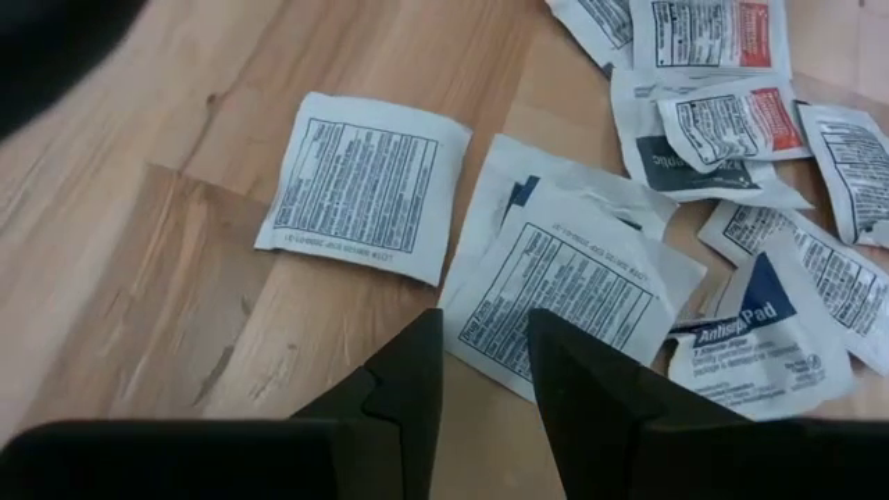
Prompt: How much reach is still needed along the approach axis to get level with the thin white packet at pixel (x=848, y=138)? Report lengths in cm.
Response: 5.6 centimeters

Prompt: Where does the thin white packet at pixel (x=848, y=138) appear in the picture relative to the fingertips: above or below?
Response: above

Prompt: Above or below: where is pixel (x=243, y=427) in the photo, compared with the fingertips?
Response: below

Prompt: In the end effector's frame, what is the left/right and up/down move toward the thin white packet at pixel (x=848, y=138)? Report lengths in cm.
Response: right by 12.2 centimeters, then up by 4.1 centimeters

